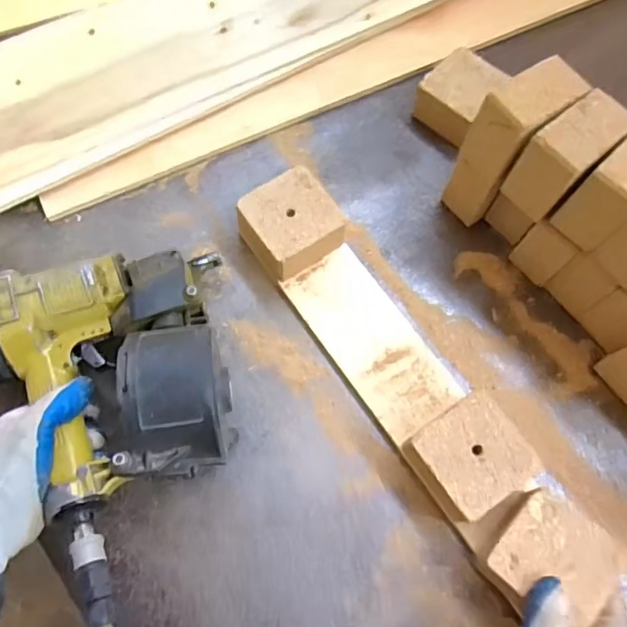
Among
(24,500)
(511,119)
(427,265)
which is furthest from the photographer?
(427,265)

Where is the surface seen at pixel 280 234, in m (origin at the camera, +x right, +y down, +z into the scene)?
(-0.034, -0.083, 0.575)

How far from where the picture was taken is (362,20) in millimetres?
711

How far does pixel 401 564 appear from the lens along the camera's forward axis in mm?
517

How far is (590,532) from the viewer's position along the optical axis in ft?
1.553

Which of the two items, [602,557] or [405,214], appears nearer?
[602,557]

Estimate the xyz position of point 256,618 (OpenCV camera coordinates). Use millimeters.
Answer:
(-53, 280, 502)

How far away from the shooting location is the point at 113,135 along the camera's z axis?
0.659m

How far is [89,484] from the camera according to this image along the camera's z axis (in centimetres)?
44.9

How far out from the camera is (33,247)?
0.635 metres

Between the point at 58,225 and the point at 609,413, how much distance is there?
2.124ft

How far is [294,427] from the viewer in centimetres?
56.2

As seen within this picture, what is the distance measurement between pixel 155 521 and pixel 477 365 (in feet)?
1.205

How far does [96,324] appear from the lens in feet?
1.746

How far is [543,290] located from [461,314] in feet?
0.319

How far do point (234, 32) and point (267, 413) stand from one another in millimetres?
469

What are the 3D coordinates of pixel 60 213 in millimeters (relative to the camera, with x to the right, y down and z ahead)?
(-296, -117, 642)

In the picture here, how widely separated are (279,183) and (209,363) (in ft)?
0.754

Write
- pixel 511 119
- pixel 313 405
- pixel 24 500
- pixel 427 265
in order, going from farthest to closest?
pixel 427 265, pixel 313 405, pixel 511 119, pixel 24 500

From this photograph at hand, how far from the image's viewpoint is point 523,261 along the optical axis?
2.034 ft

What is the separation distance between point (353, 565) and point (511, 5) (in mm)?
759

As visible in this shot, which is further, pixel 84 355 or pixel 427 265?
pixel 427 265
